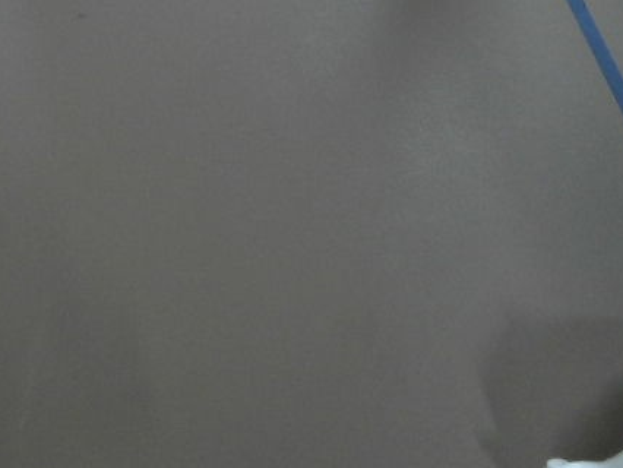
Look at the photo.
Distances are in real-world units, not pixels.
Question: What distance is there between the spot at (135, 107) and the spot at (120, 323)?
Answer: Roughly 0.112 m

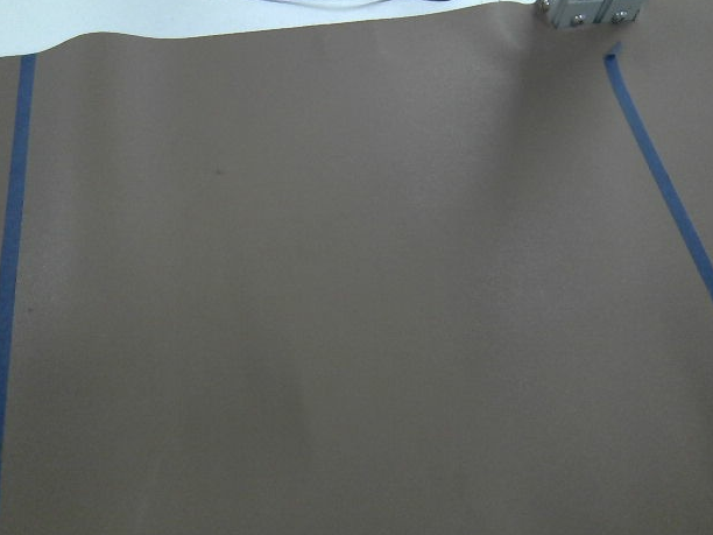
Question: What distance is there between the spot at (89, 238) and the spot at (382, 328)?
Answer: Roughly 0.177 m

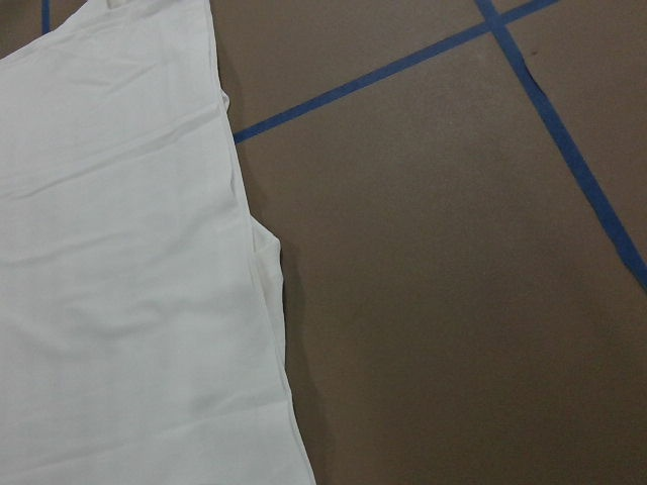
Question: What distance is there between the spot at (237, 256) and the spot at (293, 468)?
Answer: Roughly 0.141 m

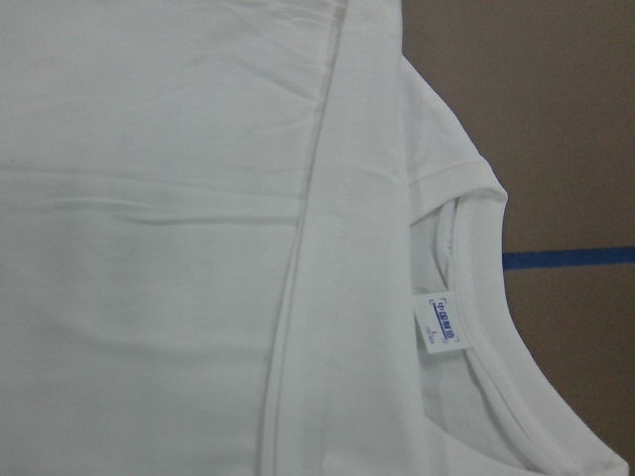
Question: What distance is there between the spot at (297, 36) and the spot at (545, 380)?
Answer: Roughly 0.259 m

